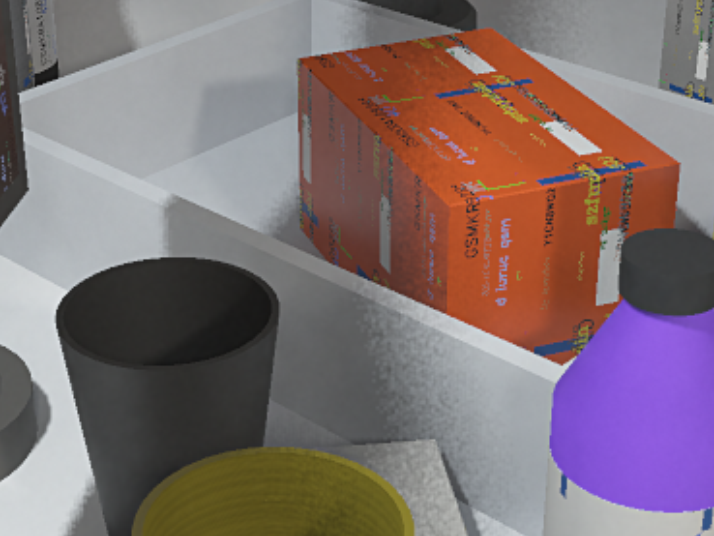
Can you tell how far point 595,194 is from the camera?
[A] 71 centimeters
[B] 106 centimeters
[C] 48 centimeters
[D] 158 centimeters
[A] 71 centimeters
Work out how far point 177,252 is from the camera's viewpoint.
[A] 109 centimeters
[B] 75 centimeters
[B] 75 centimeters
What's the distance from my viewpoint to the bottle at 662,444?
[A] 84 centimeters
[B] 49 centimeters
[B] 49 centimeters
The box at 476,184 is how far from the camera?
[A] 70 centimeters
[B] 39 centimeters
[A] 70 centimeters
